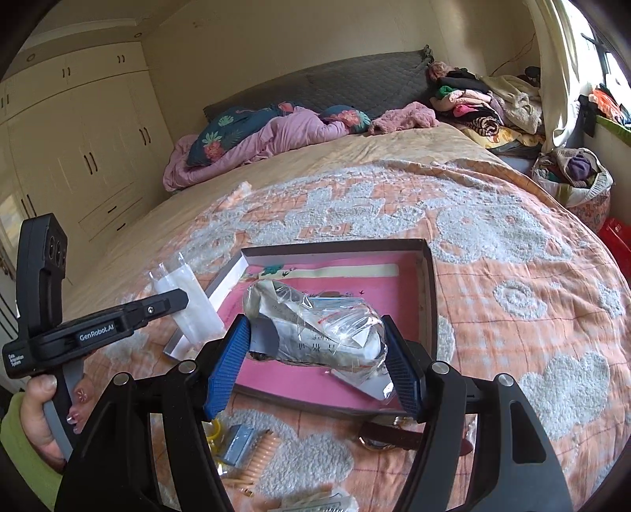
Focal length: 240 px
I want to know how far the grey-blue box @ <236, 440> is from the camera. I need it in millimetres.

161

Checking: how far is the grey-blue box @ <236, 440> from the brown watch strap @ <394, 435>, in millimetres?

133

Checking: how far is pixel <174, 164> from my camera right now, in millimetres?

1477

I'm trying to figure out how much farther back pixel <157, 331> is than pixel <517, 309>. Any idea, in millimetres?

145

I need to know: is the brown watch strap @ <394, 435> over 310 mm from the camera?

no

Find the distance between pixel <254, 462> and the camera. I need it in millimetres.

154

